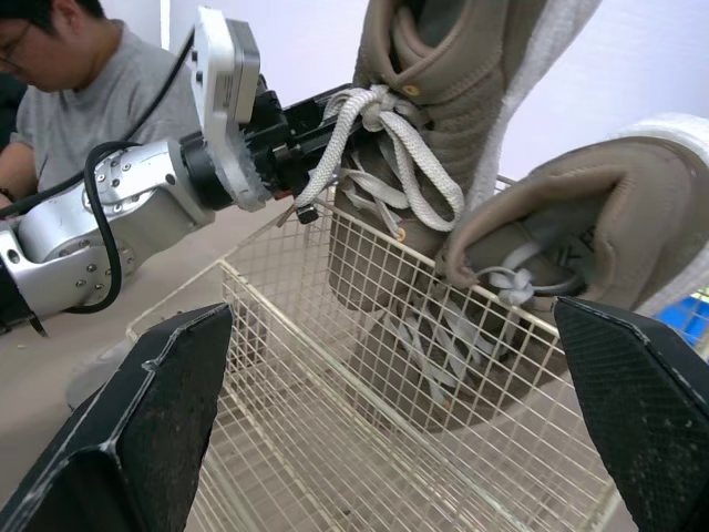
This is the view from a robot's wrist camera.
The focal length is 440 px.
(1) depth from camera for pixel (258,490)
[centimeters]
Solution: ~28.6 centimeters
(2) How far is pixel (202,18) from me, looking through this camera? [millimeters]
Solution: ~182 millimeters
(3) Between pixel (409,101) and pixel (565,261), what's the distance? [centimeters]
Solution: ~10.7 centimeters
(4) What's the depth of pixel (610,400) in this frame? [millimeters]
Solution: ~78 millimeters
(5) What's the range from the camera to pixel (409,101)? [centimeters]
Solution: ~21.5 centimeters
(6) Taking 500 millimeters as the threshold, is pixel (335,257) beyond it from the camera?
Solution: no
